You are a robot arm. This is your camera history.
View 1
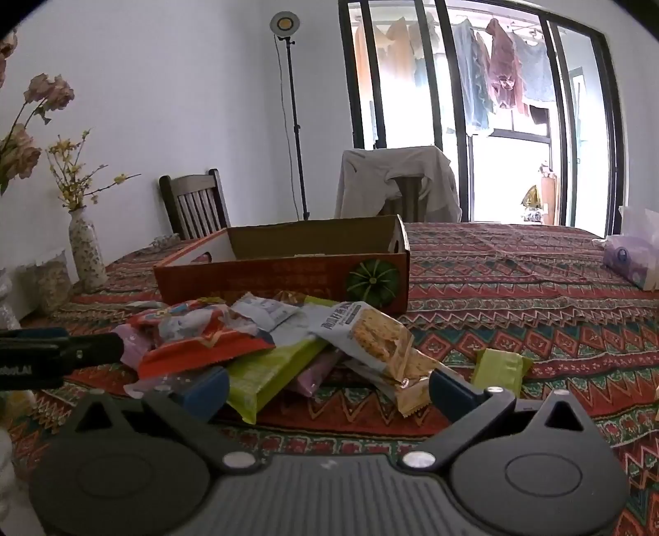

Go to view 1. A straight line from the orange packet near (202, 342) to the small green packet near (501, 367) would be 21.4 cm long.
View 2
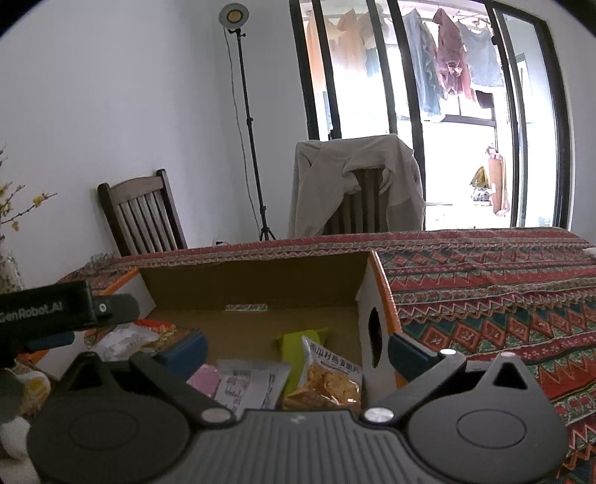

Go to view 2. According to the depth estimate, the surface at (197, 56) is 126.8 cm from the camera.
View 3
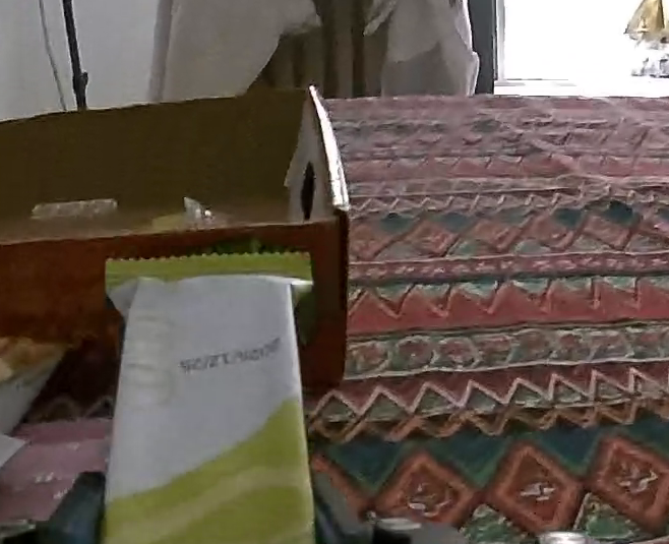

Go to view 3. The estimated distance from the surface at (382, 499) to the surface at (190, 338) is 10.9 cm.
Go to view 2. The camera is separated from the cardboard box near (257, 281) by 34.1 cm.
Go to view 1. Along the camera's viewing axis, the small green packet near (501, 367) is 20.0 cm out.
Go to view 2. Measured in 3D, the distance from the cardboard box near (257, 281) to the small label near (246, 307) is 4.2 cm.
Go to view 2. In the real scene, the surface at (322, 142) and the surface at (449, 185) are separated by 280.5 cm, point to point.
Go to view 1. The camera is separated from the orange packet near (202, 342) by 19.1 cm.
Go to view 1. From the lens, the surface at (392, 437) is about 18.2 cm away.
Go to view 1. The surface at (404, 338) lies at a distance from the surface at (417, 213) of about 112.9 cm.
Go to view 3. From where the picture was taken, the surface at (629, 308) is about 34.5 cm away.
